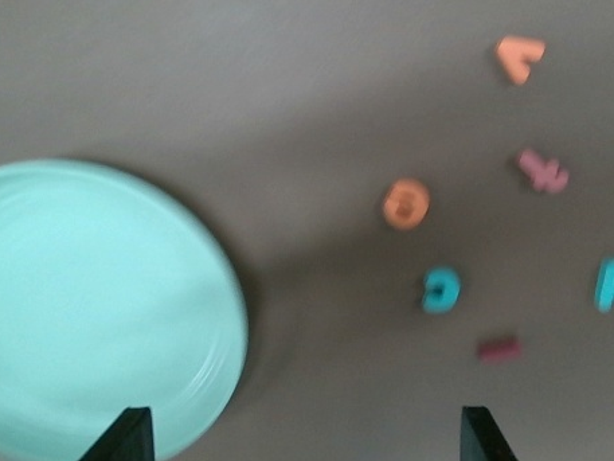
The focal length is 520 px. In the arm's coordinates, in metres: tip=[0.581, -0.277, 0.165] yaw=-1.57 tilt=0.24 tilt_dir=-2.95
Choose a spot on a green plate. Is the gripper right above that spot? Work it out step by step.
Green plate: pixel (73, 299)
Where the gripper would land: (311, 238)
Gap right in the picture ≈ -0.145 m
Gap up in the picture ≈ -0.031 m
Picture right, in the arm's axes = (cos(yaw), sin(yaw)) = (cos(-1.57), sin(-1.57)) = (0.001, -1.000)
Picture up, in the arm's axes = (-sin(yaw), cos(yaw)) = (1.000, 0.001)
Move = gap right * picture right + gap up * picture up = -0.145 * (0.001, -1.000) + (-0.031) * (1.000, 0.001) = (-0.031, 0.145) m
Target = tip + move = (0.581, -0.277) + (-0.031, 0.145) = (0.550, -0.132) m
Length of the move = sqrt((-0.031)^2 + 0.145^2) = 0.148 m
Lined up (within 0.02 m)? 0.148 >= 0.02, so no
